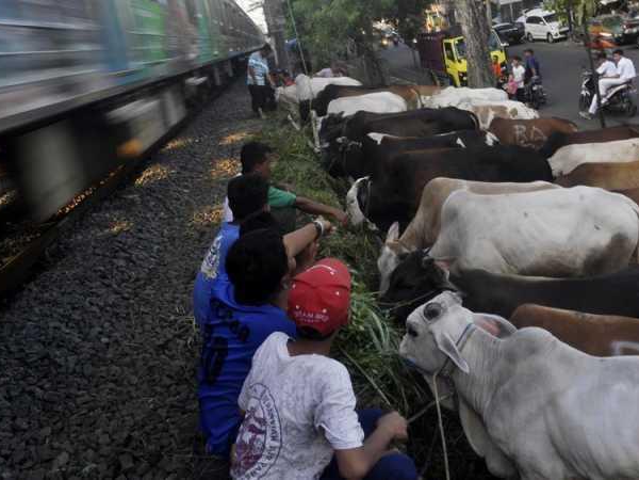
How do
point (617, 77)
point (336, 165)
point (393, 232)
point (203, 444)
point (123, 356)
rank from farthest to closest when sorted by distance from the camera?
point (617, 77)
point (336, 165)
point (393, 232)
point (123, 356)
point (203, 444)

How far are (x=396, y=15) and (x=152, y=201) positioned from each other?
15.0 meters

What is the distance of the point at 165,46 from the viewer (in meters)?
11.9

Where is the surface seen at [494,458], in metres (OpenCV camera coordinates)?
(0.83, 1.03, 3.10)

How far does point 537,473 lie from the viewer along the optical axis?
2753 millimetres

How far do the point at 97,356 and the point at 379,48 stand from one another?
22283 millimetres

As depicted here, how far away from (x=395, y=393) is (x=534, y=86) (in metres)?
13.3

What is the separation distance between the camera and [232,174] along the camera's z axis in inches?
351

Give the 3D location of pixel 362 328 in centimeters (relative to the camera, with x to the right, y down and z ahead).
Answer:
(26, 54, 402)

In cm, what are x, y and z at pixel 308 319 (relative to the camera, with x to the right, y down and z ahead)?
(-4, 26, 210)

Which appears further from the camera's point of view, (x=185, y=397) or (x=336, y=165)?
(x=336, y=165)

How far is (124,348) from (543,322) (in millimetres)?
2617

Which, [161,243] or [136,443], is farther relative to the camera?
[161,243]

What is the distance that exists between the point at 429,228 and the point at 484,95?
7.06 meters

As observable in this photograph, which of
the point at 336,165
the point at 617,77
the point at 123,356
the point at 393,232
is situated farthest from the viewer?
the point at 617,77

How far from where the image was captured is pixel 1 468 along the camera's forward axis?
10.4 ft

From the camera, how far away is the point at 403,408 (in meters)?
3.63

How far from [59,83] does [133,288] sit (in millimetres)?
2403

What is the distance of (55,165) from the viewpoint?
291 inches

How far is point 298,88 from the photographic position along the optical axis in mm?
15082

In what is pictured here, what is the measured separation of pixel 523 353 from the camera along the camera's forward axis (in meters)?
2.97

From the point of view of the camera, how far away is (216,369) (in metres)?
2.61

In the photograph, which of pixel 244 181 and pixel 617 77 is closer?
pixel 244 181
